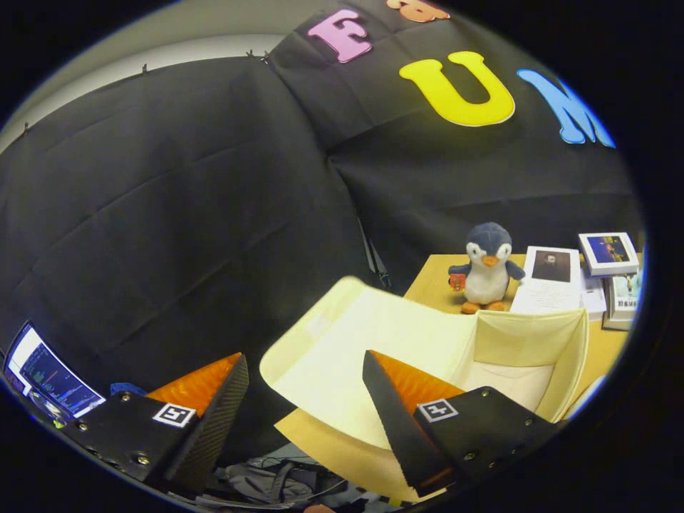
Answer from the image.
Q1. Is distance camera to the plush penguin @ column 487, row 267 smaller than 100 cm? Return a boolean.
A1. true

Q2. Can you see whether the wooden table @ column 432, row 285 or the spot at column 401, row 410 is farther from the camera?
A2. the wooden table @ column 432, row 285

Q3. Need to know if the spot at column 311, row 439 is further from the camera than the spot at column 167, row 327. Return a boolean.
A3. false

